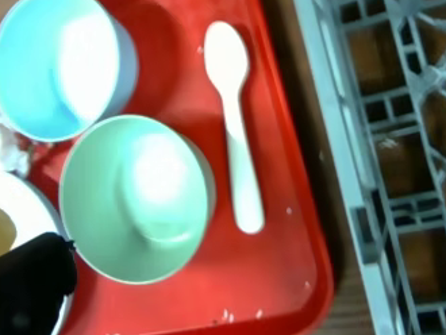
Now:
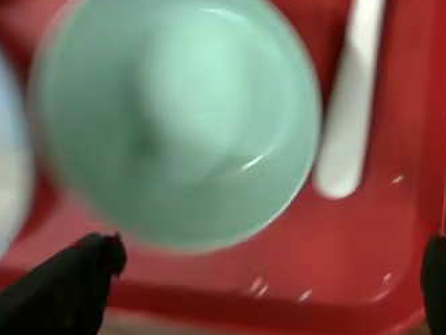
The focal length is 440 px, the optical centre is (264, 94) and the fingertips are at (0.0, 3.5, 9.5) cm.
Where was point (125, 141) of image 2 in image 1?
[125, 233]
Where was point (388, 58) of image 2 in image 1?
[257, 136]
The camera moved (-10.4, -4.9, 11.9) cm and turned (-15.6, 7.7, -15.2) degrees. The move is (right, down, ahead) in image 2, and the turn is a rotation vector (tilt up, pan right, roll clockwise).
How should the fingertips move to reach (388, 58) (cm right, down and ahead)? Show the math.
In image 1: (257, 136)
Lens distortion: small
Corrected for the turn = (257, 136) rotated by (15.6, -7.7, 15.2) degrees = (202, 5)
Shift in x = 202 − 388 = -186 px
Pixels from centre = 202 − 264 = -62 px
Depth = (focal length × move right − pixels from centre × move ahead) / shift = (440 × (-10.4) − (-62) × 11.9) / (-186) = (-4576 − (-737.8)) / (-186) = -3838.2 / (-186) = 20.6 cm
Right of the camera = (x − centre x) × depth / focal length = (388 − 264) × 20.6 / 440 = 5.8 cm
Down from the camera = (y − centre y) × depth / focal length = (58 − 94) × 20.6 / 440 = -1.7 cm
Offset = (right, down, depth) − fingertips = (5.8, -1.7, 20.6) − (0.0, 3.5, 9.5) = (5.8, -5.2, 11.1) cm
Would the fingertips close on that exact spot? no
